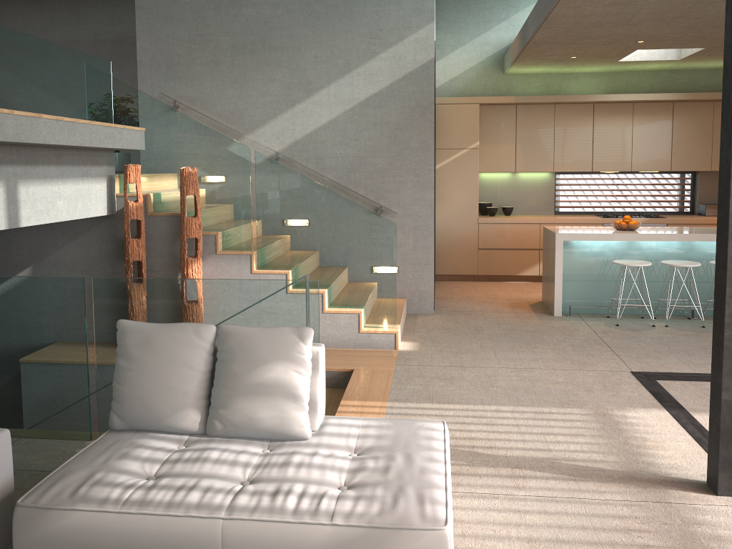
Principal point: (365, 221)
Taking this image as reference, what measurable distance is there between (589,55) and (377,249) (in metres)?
4.04

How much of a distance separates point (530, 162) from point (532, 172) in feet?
1.39

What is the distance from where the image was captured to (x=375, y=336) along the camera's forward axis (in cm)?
558

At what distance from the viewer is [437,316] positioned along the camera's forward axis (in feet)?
22.4

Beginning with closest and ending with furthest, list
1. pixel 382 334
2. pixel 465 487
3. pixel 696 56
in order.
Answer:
pixel 465 487 < pixel 382 334 < pixel 696 56

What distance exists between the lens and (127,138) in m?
5.35

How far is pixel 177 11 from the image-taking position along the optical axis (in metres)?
6.97

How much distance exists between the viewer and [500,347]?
5.62 meters

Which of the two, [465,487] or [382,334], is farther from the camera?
[382,334]

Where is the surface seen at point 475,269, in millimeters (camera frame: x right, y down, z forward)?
(1541, 669, 8873)

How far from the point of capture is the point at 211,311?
359 cm

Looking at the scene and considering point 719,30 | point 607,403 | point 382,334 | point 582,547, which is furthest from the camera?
point 719,30

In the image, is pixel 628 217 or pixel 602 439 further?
pixel 628 217

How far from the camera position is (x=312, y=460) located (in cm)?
258

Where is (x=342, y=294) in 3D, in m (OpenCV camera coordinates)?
(-0.21, 0.66, 5.67)

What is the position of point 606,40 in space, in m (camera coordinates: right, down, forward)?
(2.58, -1.94, 6.78)

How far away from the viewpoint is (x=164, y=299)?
3612mm

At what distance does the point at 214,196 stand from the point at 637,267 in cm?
449

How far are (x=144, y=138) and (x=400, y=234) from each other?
9.20 ft

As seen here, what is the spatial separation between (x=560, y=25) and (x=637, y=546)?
15.6 feet

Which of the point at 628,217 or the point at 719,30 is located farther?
the point at 628,217

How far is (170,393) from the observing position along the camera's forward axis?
2.86 meters

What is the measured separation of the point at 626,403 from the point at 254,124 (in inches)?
183
